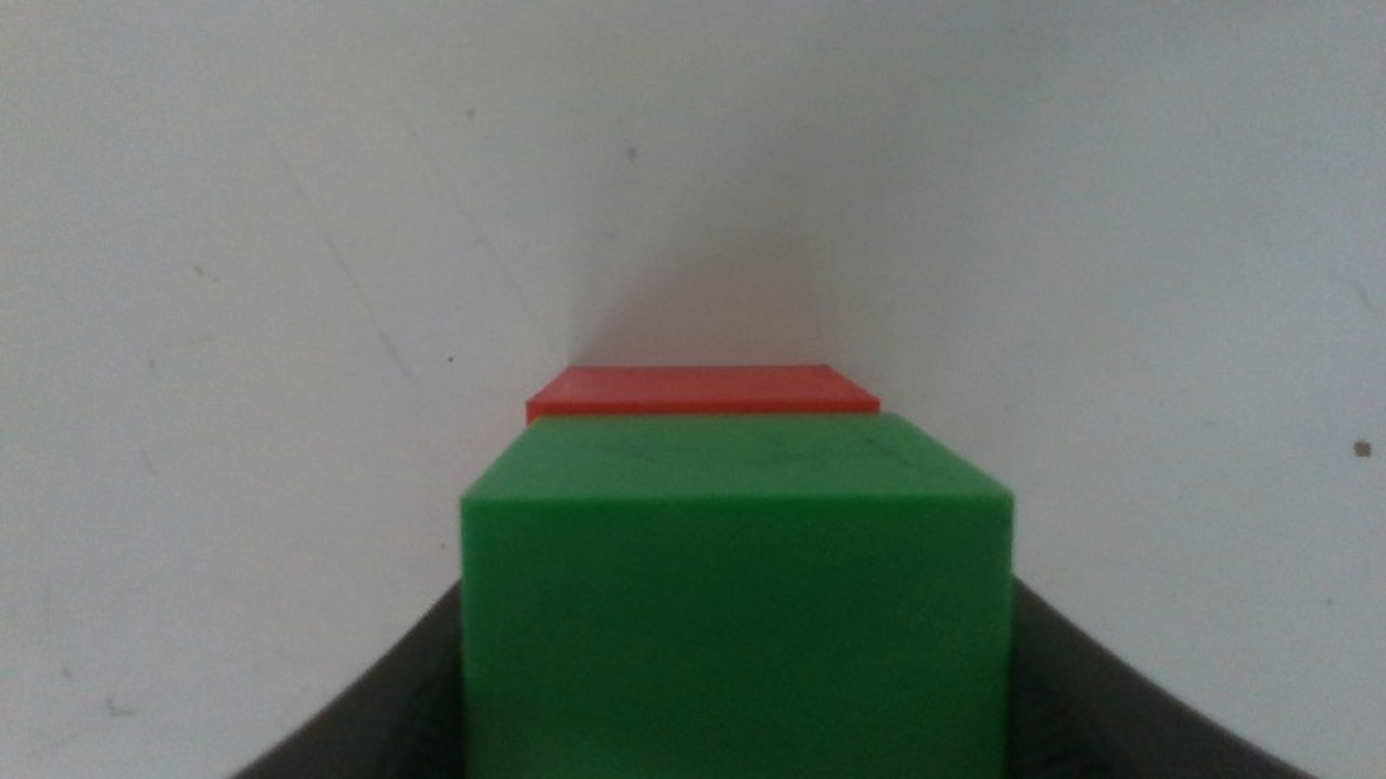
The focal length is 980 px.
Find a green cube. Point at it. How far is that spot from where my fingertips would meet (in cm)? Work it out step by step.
Where the fingertips would meet: at (725, 645), depth ≈ 11.9 cm
Green cube: at (739, 570), depth ≈ 9.2 cm
Forward = object depth - fingertip depth = 9.2 - 11.9 = -2.7 cm
Right of the fingertips ≈ 0.0 cm
Down from the fingertips ≈ -1.4 cm
Distance = √(forward² + right² + down²) = √((-2.7)² + 0.0² + (-1.4)²) = 3.0 cm
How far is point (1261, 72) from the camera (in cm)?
18.2
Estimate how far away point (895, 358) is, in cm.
18.5
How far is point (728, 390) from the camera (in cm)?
15.9
